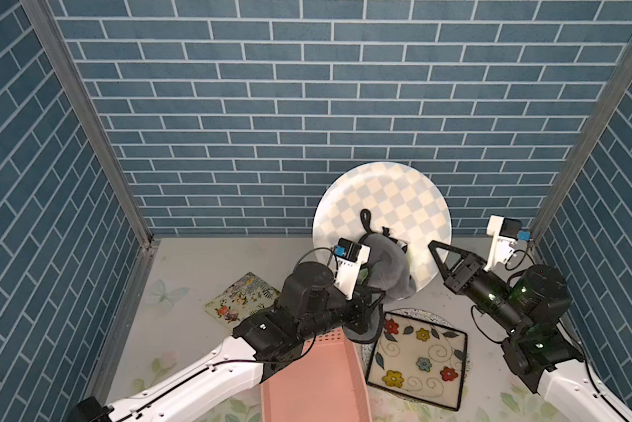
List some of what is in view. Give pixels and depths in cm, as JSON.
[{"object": "square floral plate black rim", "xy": [424, 361], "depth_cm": 95.6}]
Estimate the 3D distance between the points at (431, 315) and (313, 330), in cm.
51.8
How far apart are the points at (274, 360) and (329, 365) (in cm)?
43.7
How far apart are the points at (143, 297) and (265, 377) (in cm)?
66.9
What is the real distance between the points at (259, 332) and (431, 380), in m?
0.52
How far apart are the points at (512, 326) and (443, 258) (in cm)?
15.6
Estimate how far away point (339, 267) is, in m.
0.64
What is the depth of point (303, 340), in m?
0.58
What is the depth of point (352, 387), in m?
0.93
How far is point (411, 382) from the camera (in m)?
0.92
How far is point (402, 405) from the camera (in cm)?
90.4
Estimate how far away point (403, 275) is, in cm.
68.6
